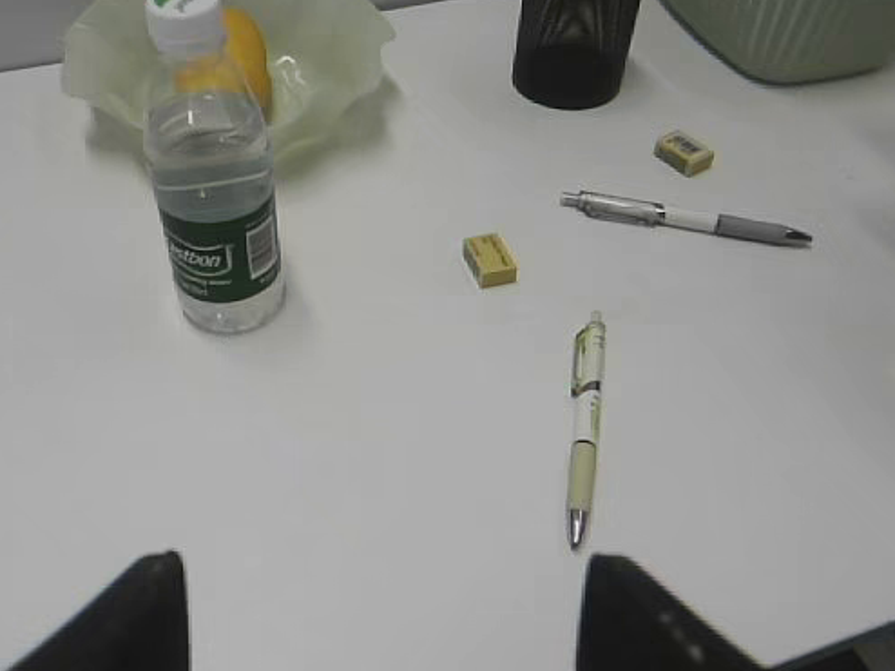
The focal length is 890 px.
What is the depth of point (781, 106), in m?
0.62
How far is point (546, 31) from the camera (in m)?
0.60
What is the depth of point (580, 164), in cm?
58.1
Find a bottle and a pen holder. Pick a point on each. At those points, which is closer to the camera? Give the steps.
Bottle: at (205, 138), depth ≈ 40.1 cm
Pen holder: at (575, 22), depth ≈ 58.1 cm
Comparison: 40.1 < 58.1
Answer: bottle
